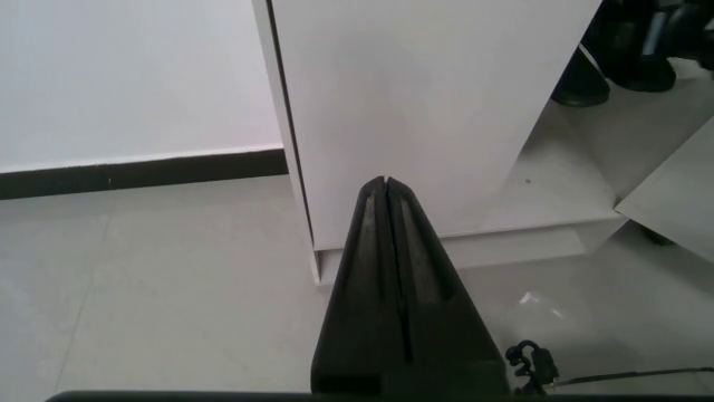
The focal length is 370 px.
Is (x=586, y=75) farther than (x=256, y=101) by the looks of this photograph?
No

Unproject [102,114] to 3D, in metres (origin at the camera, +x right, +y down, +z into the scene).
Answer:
(-0.357, -0.132, 0.514)

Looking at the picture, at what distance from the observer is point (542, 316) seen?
0.524 m

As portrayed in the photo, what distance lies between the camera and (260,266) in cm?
55.4

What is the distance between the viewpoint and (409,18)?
22.6cm

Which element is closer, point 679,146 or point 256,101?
point 679,146

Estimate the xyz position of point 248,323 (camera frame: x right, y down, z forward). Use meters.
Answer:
(-0.147, 0.163, 0.509)

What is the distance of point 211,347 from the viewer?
0.491 metres

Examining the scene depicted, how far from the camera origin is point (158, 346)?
491 mm

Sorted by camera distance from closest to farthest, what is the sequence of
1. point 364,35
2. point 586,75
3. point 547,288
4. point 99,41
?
point 364,35
point 586,75
point 99,41
point 547,288

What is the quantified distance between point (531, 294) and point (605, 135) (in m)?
0.246

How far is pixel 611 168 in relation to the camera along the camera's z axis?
18.85 inches

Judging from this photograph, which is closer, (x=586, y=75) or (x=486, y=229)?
(x=586, y=75)

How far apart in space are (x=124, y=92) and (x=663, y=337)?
2.712ft

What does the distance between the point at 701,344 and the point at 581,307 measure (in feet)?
0.528

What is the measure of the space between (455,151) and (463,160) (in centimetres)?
1.7

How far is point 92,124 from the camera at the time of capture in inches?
20.63

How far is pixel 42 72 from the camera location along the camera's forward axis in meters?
0.458

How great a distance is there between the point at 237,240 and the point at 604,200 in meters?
0.531

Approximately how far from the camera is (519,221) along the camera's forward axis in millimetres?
465

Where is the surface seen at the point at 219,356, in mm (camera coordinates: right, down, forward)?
(-179, 200, 485)

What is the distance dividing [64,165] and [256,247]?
33.1 cm

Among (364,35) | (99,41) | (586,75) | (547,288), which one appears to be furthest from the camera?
(547,288)
